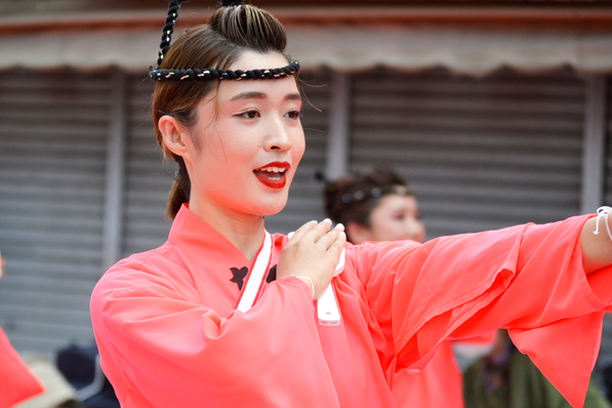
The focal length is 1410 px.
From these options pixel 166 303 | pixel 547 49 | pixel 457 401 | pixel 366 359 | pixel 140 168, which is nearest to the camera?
pixel 166 303

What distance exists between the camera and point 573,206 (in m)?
8.63

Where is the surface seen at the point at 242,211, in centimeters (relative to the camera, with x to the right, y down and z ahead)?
(-15, 2, 328)

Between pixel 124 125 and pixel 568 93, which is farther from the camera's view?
pixel 124 125

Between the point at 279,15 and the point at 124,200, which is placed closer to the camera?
the point at 279,15

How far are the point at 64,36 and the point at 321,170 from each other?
1922 mm

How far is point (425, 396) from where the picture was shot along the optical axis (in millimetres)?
5205

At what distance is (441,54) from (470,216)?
1.76 m

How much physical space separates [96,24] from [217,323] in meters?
6.09

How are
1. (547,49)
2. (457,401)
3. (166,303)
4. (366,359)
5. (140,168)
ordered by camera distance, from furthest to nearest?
(140,168), (547,49), (457,401), (366,359), (166,303)

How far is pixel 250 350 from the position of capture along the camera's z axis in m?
2.53

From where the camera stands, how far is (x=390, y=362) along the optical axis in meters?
3.41

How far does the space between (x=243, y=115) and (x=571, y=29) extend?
4.49 metres

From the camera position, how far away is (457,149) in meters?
8.93

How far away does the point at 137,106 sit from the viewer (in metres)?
9.97

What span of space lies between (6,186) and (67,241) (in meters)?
0.63

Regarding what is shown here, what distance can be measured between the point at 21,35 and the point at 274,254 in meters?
5.73

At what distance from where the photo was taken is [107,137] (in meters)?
10.1

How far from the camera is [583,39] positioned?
285 inches

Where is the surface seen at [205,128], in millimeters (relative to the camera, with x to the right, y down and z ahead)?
(-225, -169, 3175)

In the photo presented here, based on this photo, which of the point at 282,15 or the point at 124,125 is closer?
the point at 282,15

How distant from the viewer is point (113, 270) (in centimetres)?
308

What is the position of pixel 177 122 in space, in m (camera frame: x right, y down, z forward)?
(-0.30, -0.19, 3.33)
